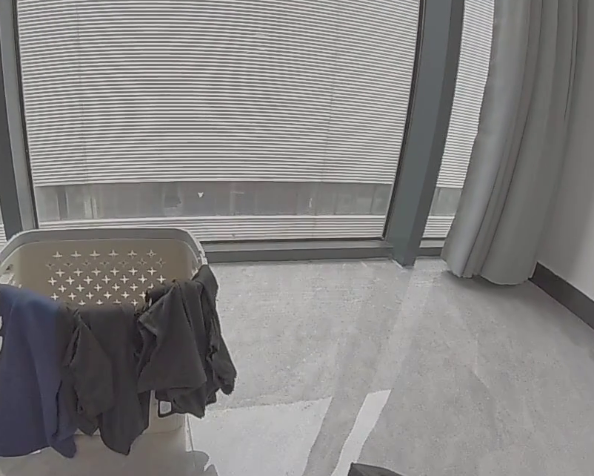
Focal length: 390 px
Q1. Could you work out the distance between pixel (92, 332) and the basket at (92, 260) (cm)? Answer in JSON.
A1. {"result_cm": 27.6}

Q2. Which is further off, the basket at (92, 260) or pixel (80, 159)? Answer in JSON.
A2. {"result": "pixel (80, 159)"}

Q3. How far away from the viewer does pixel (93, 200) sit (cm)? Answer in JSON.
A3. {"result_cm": 123.1}

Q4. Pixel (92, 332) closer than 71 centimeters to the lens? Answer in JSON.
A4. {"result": true}

